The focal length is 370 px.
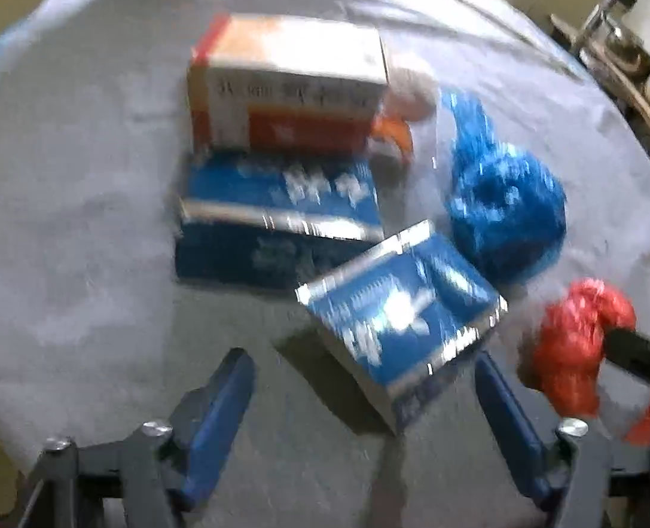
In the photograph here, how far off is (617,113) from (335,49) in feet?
1.58

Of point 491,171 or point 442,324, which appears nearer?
point 442,324

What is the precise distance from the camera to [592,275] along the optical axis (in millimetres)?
228

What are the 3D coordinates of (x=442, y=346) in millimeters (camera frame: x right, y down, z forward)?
(46, 33, 138)

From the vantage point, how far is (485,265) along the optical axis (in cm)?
18.5

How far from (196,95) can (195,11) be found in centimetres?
24.8

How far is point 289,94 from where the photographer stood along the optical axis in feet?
0.46

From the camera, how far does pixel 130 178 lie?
190mm

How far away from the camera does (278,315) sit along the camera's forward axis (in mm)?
173

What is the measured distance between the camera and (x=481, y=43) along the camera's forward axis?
372 millimetres

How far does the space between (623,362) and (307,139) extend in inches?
7.64

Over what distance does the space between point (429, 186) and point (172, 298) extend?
170 mm

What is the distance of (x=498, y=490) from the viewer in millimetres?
148

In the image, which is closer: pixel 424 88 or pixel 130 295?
pixel 130 295

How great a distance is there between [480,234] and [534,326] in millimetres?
75

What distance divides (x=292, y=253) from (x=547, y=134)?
302 millimetres

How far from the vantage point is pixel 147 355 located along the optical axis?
15.1cm

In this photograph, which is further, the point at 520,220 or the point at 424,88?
the point at 424,88

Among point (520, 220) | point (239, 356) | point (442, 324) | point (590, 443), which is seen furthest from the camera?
point (520, 220)

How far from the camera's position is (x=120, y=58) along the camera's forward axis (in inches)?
9.36

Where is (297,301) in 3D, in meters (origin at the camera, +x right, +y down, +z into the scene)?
(-0.013, 0.018, 0.177)

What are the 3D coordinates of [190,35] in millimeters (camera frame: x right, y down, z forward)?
(-125, -200, 266)

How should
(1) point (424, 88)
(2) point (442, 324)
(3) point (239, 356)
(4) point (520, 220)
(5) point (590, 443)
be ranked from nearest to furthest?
(5) point (590, 443) → (3) point (239, 356) → (2) point (442, 324) → (4) point (520, 220) → (1) point (424, 88)
